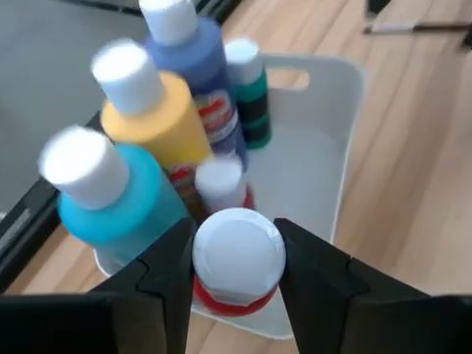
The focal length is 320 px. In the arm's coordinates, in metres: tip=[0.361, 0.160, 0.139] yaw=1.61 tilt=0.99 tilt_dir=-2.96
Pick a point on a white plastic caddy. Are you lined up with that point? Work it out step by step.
White plastic caddy: pixel (322, 167)
Spot straight below the gripper: (235, 235)
Offset right in the picture ≈ 0.062 m
Offset up in the picture ≈ 0.121 m
Picture right, in the arm's axes = (cos(yaw), sin(yaw)) = (cos(1.61), sin(1.61)) = (-0.039, 0.999)
Picture up, in the arm's axes = (-sin(yaw), cos(yaw)) = (-0.999, -0.039)
Move = offset right * picture right + offset up * picture up = 0.062 * (-0.039, 0.999) + 0.121 * (-0.999, -0.039) = (-0.123, 0.057) m
Target = tip + move = (0.361, 0.160) + (-0.123, 0.057) = (0.238, 0.217) m
Length of the move = sqrt((-0.123)^2 + 0.057^2) = 0.136 m
Lined up (within 0.02 m)? 0.136 >= 0.02, so no
